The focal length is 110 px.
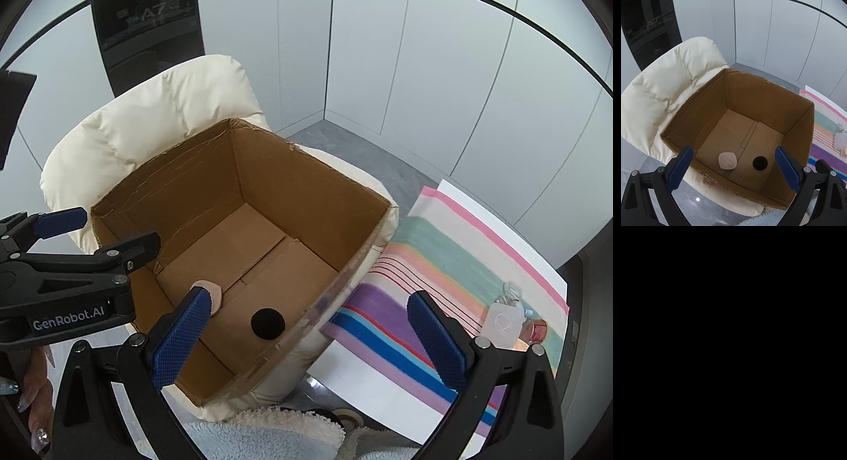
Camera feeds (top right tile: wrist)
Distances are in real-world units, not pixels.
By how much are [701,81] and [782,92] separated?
32.5 centimetres

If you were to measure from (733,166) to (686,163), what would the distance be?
0.912 ft

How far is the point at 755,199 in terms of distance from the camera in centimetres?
13.5

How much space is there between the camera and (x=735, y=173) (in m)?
0.329

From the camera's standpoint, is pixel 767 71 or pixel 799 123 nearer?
pixel 799 123

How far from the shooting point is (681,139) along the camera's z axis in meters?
0.270

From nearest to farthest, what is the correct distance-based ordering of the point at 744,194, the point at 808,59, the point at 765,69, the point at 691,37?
the point at 744,194 < the point at 691,37 < the point at 808,59 < the point at 765,69

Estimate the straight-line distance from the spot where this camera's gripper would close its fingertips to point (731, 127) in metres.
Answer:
0.310

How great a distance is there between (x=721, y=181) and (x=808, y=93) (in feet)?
1.984

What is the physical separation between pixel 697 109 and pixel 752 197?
0.260 m

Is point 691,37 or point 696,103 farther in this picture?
point 691,37

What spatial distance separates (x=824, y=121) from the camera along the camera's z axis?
1.303 ft

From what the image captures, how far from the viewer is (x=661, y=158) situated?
9.99 inches

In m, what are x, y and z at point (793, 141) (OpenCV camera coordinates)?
(0.185, 0.086, 0.283)

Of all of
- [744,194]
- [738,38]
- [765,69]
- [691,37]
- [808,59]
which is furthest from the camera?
[765,69]

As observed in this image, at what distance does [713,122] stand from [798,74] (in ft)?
3.803

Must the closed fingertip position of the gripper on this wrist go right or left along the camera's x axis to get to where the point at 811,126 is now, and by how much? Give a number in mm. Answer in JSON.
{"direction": "right", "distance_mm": 190}

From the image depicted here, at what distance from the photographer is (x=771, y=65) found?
3.876 feet

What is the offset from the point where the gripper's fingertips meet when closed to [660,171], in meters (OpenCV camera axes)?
(-0.058, 0.005, -0.070)

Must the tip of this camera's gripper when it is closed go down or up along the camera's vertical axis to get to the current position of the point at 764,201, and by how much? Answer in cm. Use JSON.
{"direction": "down", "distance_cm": 12.5}

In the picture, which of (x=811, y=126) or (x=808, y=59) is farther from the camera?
(x=808, y=59)

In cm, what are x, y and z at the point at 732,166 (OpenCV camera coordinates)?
(-0.6, 17.9, 33.0)

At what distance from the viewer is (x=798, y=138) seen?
25.7cm

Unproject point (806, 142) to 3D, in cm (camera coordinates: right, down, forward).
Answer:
(16.9, 6.6, 19.9)

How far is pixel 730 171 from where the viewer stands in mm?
332

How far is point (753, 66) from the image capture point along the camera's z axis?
4.419ft

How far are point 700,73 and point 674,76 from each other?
116 millimetres
